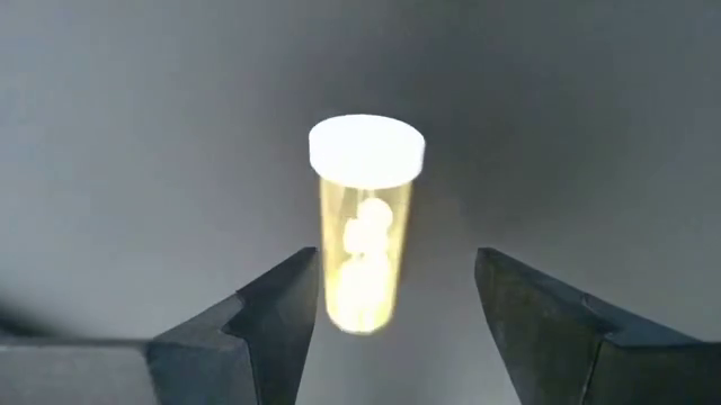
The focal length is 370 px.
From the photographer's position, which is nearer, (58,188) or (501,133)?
(501,133)

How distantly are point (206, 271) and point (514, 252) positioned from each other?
0.111m

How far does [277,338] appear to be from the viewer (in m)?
0.072

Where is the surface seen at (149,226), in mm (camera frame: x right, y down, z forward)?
(-78, 8, 131)

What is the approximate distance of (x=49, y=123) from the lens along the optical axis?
0.115 metres

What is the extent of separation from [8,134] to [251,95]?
88mm

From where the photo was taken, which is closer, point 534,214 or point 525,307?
point 525,307

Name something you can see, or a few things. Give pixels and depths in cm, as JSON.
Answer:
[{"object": "yellow bottle", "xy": [363, 230], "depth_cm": 9.6}]

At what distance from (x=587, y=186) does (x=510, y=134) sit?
0.090ft

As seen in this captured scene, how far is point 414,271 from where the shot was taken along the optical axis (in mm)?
126

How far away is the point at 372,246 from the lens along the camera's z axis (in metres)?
0.099

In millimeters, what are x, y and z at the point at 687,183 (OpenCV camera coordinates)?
(88, -6, 98)

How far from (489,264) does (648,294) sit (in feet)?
0.215

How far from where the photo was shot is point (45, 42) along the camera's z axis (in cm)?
10.2

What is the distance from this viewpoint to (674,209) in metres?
0.102

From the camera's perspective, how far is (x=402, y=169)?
0.091 m

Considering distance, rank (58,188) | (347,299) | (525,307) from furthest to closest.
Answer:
1. (58,188)
2. (347,299)
3. (525,307)

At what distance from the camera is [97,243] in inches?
5.48
